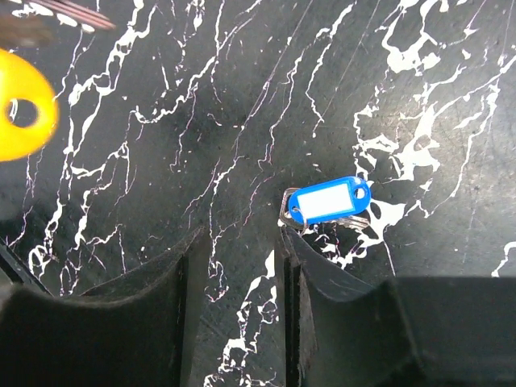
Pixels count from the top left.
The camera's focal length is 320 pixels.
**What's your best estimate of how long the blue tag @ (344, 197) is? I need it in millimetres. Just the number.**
48

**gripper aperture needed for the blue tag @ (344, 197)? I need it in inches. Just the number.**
0.9

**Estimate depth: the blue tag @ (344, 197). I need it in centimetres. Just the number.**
18.1

